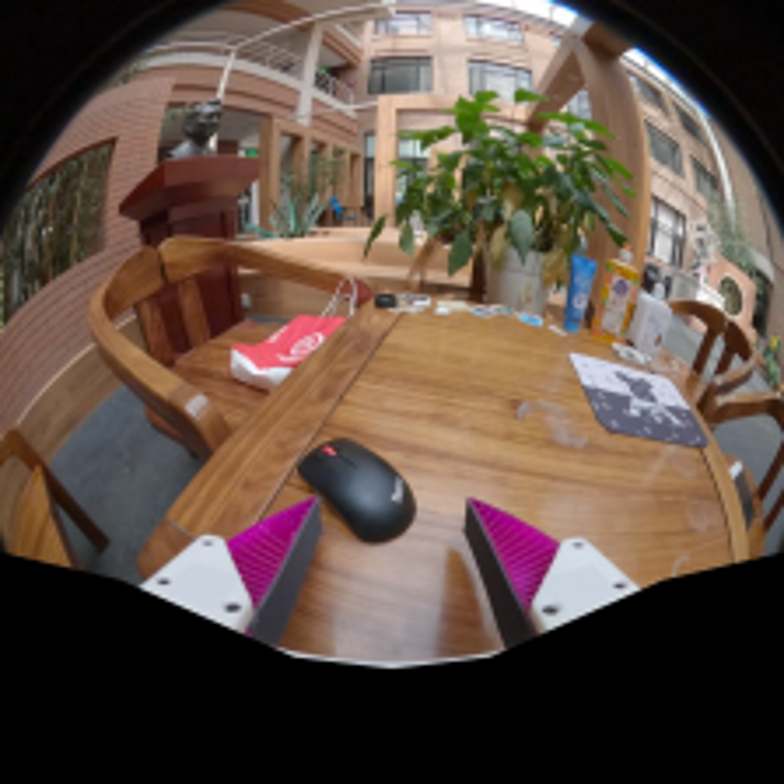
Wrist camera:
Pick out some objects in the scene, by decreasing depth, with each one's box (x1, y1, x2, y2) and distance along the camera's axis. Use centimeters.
- dark red pedestal: [119, 154, 259, 245], 91.7 cm
- wooden chair: [91, 238, 343, 458], 73.8 cm
- red and white bag: [231, 280, 357, 388], 68.7 cm
- blue tube: [564, 256, 598, 332], 48.6 cm
- orange bottle: [592, 245, 640, 343], 45.7 cm
- black computer mouse: [298, 438, 416, 542], 20.8 cm

